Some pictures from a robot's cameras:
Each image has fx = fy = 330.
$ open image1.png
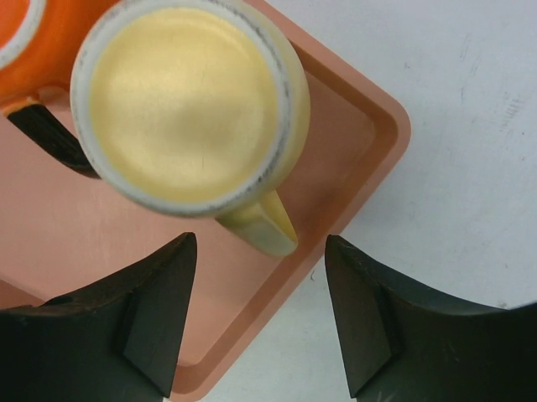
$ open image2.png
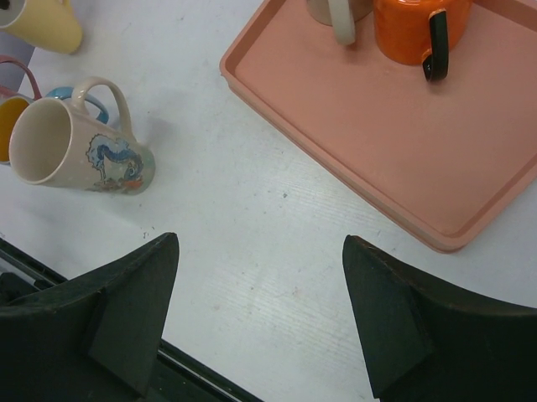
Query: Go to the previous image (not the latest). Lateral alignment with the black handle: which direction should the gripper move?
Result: Left.
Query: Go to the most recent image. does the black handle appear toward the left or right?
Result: Right.
